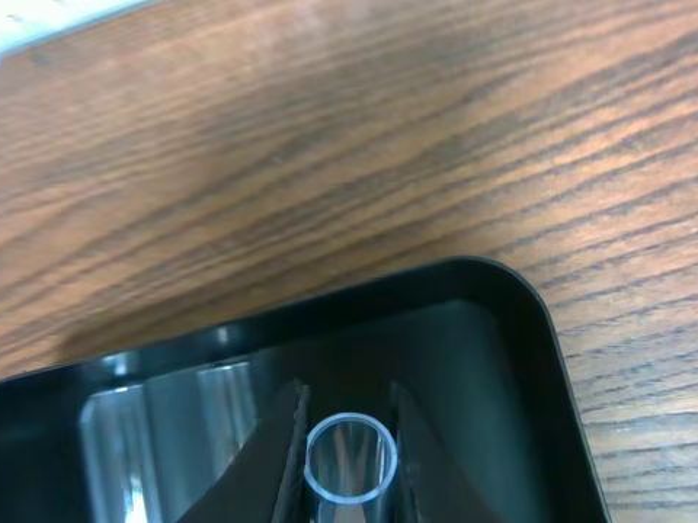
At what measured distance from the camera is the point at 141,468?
181 mm

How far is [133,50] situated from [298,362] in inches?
6.24

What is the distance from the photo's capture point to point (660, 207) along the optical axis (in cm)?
15.9

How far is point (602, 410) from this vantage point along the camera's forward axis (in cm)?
15.5

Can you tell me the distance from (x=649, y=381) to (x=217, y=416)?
0.15m

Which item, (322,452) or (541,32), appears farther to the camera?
(541,32)

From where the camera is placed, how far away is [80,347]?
0.656 feet

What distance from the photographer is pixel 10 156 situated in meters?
0.22

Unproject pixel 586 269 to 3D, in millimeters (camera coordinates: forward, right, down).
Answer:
(161, 81, 3)

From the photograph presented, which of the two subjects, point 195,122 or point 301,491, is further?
point 195,122

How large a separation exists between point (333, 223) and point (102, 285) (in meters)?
0.10

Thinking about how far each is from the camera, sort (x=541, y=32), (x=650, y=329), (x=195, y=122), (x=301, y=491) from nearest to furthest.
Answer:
(x=301, y=491) < (x=650, y=329) < (x=541, y=32) < (x=195, y=122)

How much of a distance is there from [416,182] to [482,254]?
36mm

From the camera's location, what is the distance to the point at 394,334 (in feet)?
0.55

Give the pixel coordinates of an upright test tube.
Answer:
[352, 464]

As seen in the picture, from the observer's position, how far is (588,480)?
0.390ft

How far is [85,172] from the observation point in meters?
0.21

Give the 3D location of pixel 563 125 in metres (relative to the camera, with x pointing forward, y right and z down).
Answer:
(0.171, 0.077, -0.049)
